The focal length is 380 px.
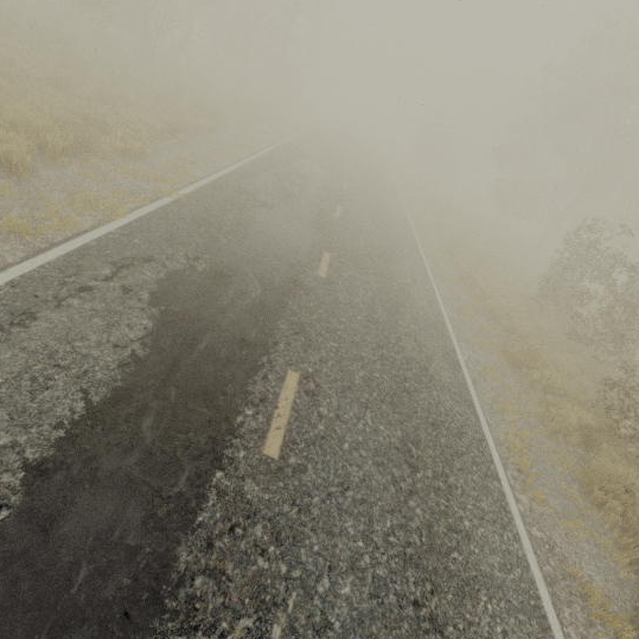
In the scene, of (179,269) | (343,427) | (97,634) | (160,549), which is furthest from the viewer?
(179,269)

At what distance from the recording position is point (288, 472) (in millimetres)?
3989

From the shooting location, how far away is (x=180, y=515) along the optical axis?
127 inches

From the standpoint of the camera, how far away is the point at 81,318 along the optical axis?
4.62 m

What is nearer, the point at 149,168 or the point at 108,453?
the point at 108,453

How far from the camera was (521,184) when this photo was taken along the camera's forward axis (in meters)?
30.7

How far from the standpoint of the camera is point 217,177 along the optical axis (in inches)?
433

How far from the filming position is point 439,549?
403 centimetres

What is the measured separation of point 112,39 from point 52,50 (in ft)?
27.1

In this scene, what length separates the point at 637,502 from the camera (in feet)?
21.0

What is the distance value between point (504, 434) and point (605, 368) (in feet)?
31.3

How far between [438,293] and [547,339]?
3.88 metres

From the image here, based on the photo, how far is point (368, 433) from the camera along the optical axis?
5.00 metres

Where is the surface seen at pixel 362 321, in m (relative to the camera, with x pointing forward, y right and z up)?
(7.51, 0.87, -0.05)

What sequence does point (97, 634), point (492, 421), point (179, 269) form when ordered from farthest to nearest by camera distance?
point (492, 421) > point (179, 269) > point (97, 634)

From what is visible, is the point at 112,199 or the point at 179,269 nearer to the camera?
the point at 179,269

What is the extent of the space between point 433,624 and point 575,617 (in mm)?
2424

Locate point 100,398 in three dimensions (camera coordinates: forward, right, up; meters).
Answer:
(3.83, -2.15, -0.79)

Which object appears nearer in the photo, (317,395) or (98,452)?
(98,452)

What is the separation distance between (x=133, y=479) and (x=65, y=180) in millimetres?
6605

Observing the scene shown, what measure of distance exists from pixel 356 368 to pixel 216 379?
2.36 meters

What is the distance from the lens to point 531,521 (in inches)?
209

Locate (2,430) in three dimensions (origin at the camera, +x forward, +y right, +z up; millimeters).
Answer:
(3257, -2611, -928)
